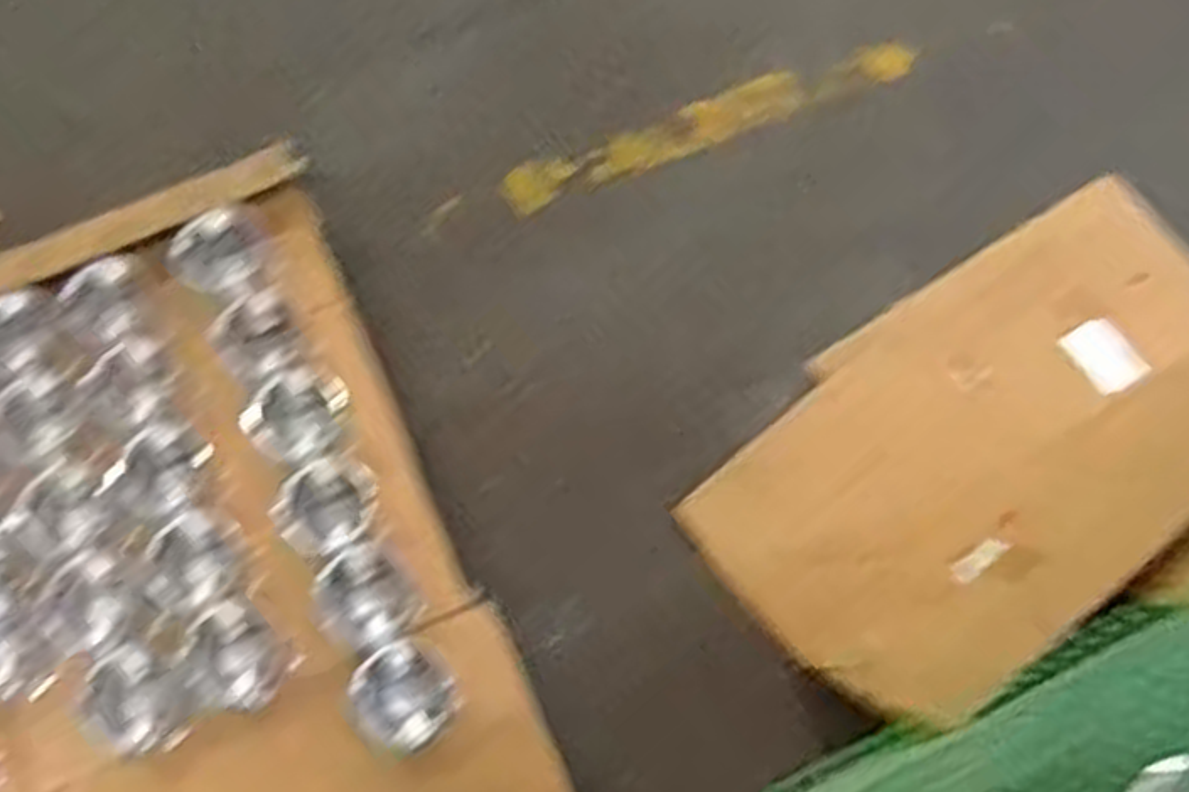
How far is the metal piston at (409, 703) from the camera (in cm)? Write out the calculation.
Edges: (369, 654), (435, 743)
Actual size ≈ 10.6 cm
Size in pixels = √((435 - 369)² + (743 - 654)²) = 111 px
Focal length ≈ 1210 px
Distance = focal length × actual size / size in pixels = 1210 × 10.6 / 111 = 115.5 cm
